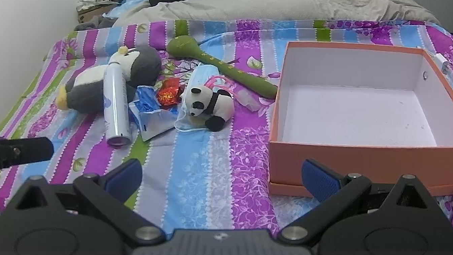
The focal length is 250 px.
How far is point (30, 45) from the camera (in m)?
1.227
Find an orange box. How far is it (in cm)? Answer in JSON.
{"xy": [379, 112], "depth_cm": 45.9}
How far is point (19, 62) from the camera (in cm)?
113.3
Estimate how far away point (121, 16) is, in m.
1.042
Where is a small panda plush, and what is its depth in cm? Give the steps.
Position in the image: (202, 100)
Edges: (190, 89), (229, 119)
Apparent span = sqrt((229 - 190)^2 + (119 - 89)^2) = 49 px
True span: about 10.1 cm
Depth = focal length * true span / apparent span = 250 * 10.1 / 49 = 51.5 cm
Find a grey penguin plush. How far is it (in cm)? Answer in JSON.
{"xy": [80, 94], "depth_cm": 56.5}
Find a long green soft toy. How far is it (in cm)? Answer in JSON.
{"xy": [181, 47], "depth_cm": 77.0}
